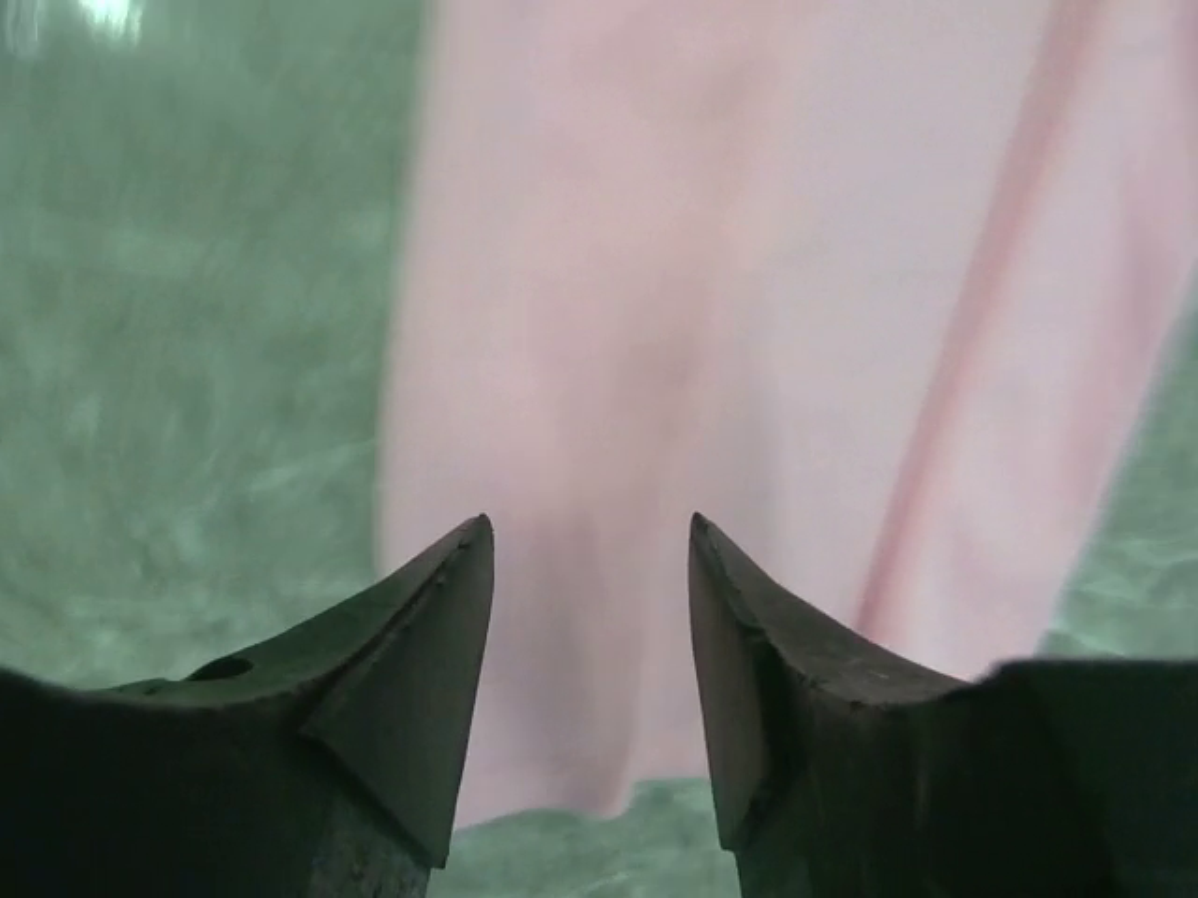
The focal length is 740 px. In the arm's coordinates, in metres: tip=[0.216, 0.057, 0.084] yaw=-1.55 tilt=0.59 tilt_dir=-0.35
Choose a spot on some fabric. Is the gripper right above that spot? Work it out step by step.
Fabric: at (820, 275)
Going straight down, the gripper lands at: (537, 430)
Gap right in the image ≈ 0.088 m
Gap up in the image ≈ 0.042 m
Image right, in the arm's axes = (cos(yaw), sin(yaw)) = (cos(-1.55), sin(-1.55)) = (0.021, -1.000)
Image up, in the arm's axes = (-sin(yaw), cos(yaw)) = (1.000, 0.021)
Move = gap right × image right + gap up × image up = 0.088 × (0.021, -1.000) + 0.042 × (1.000, 0.021) = (0.044, -0.087) m
Goal = tip + move = (0.216, 0.057) + (0.044, -0.087) = (0.260, -0.030) m
Distance to move = √(0.044² + (-0.087)²) = 0.097 m
Lined up (within 0.02 m)? 0.097 ≥ 0.02, so no
